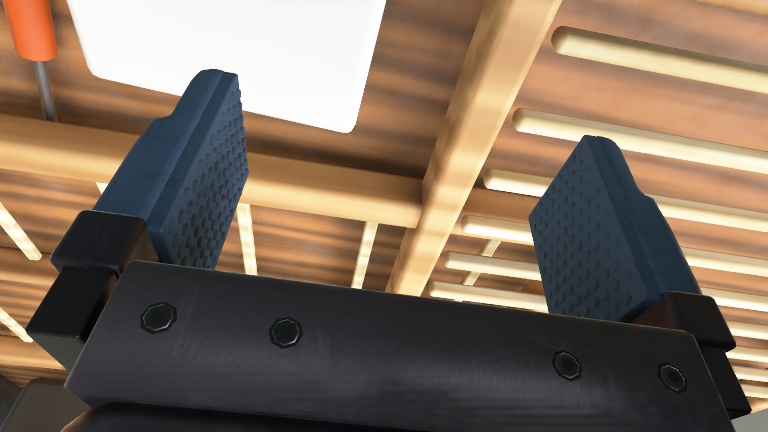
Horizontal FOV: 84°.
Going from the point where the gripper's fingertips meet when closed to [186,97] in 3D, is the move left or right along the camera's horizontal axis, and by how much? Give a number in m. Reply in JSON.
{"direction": "left", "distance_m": 0.053}

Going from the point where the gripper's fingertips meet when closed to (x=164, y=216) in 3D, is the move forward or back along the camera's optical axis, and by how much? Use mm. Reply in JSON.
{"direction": "back", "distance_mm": 50}

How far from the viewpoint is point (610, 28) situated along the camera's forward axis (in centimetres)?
33.1

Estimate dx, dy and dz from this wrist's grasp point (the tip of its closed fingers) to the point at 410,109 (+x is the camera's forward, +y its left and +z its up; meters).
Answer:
(0.267, -0.018, 0.080)

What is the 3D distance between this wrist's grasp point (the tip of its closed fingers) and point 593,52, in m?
0.198

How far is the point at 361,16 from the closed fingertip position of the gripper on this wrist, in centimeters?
14.9

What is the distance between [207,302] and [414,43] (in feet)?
1.074

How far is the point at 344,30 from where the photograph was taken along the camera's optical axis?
0.250m

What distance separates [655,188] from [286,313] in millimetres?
503

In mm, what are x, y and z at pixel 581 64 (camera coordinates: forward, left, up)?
(355, -164, 126)

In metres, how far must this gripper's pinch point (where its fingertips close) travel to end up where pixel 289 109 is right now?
0.187

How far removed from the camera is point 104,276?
2.77 inches

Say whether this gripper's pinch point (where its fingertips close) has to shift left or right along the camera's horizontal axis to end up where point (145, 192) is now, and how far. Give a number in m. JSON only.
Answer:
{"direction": "left", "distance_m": 0.051}

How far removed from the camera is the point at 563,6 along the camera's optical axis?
320mm

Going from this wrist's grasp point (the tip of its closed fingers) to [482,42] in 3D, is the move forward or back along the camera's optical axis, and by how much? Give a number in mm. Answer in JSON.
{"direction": "forward", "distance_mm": 149}

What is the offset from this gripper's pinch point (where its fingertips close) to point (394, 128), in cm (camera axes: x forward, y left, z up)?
(28.5, -0.4, 6.6)

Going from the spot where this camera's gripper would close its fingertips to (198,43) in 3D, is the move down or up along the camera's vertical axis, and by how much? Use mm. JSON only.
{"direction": "up", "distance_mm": 86}

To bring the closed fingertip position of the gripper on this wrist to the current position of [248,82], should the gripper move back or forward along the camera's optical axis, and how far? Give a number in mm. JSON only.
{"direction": "forward", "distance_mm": 150}

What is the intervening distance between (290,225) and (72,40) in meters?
0.280

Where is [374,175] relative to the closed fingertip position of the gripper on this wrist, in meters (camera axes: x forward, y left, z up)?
(0.289, 0.015, 0.021)
